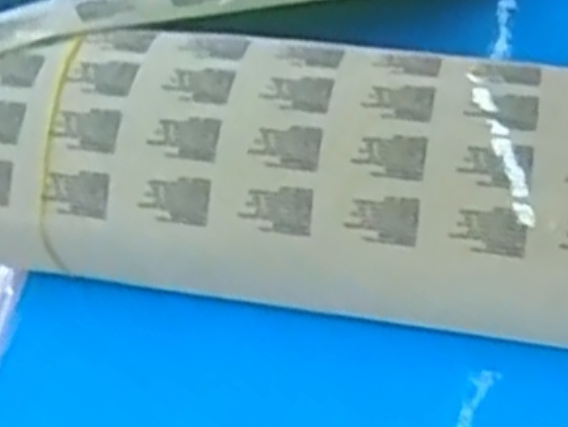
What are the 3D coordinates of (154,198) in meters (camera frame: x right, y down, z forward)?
(-0.046, -0.005, 0.383)

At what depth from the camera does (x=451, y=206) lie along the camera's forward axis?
14.10 inches

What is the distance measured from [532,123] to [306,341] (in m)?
0.12

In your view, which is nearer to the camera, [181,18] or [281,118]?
[281,118]

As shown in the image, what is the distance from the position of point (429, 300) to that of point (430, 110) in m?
0.07

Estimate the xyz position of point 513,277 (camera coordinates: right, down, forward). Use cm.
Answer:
(7.9, 2.2, 35.8)

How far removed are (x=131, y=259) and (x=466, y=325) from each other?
12.5 cm

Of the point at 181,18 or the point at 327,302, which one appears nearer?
the point at 327,302

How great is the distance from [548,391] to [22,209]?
0.664 ft

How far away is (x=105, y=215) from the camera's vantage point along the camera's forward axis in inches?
15.30

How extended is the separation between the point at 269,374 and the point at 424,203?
3.47 inches

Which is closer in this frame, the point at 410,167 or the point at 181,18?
the point at 410,167

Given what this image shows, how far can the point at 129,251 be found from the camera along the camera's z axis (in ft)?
1.29

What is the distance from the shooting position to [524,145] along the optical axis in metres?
0.36

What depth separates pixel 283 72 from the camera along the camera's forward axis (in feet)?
1.29

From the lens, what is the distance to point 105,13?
0.43 m

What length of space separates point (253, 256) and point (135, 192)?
0.158 feet

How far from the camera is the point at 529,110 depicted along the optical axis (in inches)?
14.44

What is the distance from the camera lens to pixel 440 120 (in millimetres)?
367

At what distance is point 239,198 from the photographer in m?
0.38

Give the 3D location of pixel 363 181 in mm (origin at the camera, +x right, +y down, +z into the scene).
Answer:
(28, -11, 367)
